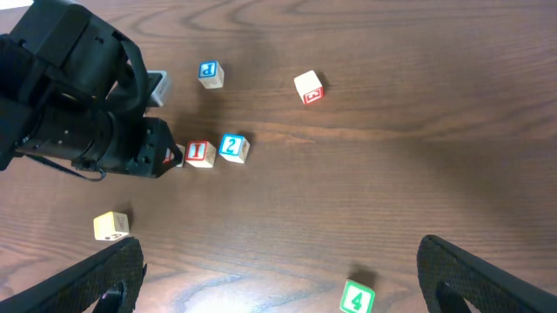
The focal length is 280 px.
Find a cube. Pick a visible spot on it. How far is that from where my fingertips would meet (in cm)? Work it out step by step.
Where the fingertips would meet: at (275, 258), depth ≈ 9.5 cm
Cube: at (211, 73), depth ≈ 42.9 cm
Ahead = object depth − fingertip depth = 42.9 − 9.5 = 33.4 cm
Right of the fingertips ≈ -9.7 cm
Down from the fingertips ≈ -15.9 cm
Distance = √(ahead² + right² + down²) = √(33.4² + (-9.7)² + (-15.9)²) = 38.2 cm
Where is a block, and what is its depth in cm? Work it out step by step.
Location: (306, 82)
Edge pixels: (302, 74), (315, 100)
Span in the image = √((315 − 302)² + (100 − 74)²) = 29 px
Physical span ≈ 4.0 cm
Distance = focal length × physical span ÷ span in the image = 280 × 4.0 ÷ 29 = 38.6 cm
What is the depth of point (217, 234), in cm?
37.8
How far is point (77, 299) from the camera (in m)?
0.066
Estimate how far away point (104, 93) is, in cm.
24.3
